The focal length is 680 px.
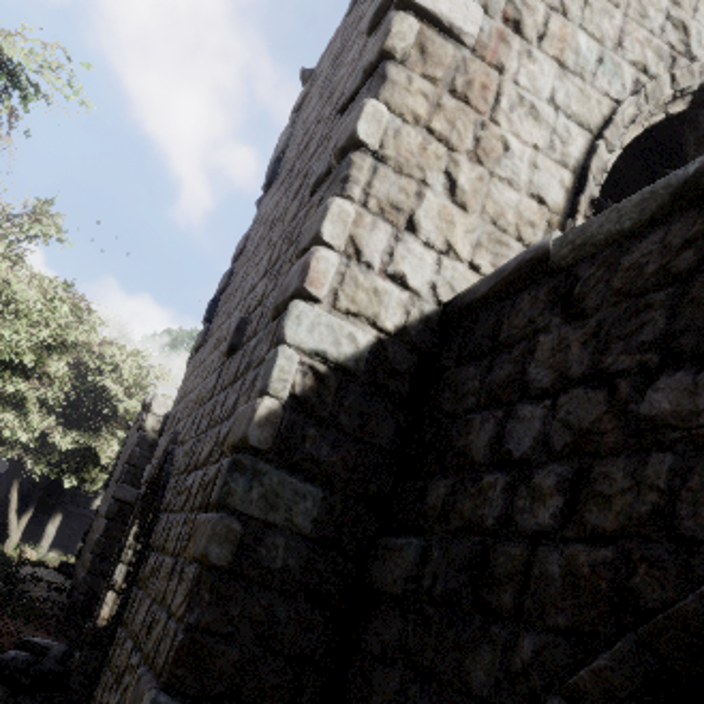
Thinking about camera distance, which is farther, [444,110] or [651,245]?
[444,110]

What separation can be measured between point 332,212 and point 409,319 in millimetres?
973

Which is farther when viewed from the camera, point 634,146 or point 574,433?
point 634,146

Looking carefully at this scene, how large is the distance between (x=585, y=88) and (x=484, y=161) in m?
1.31

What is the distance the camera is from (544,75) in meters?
6.50

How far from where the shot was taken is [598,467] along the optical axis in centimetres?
325

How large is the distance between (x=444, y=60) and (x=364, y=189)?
1.35m

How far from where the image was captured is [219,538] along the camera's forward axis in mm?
4371

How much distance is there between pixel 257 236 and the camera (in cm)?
886

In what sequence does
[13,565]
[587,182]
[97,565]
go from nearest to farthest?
[587,182] → [97,565] → [13,565]

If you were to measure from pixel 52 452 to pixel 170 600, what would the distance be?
2046cm

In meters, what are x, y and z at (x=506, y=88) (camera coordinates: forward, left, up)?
(6.30, -1.21, 2.08)

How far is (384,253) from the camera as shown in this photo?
5.47 m

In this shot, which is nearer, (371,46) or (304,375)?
(304,375)

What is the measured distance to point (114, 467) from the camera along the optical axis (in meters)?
17.7

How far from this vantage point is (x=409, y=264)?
5.55 metres

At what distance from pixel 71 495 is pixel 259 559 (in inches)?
995

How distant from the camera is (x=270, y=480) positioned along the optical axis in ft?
15.3

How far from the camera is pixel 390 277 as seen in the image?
545 centimetres

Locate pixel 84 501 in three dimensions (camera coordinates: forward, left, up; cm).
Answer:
(2889, 1200, -665)

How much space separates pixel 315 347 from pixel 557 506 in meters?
2.23

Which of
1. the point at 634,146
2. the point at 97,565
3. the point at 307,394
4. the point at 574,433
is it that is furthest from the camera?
the point at 97,565

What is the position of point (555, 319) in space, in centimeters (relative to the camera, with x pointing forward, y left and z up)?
(415, -113, 15)
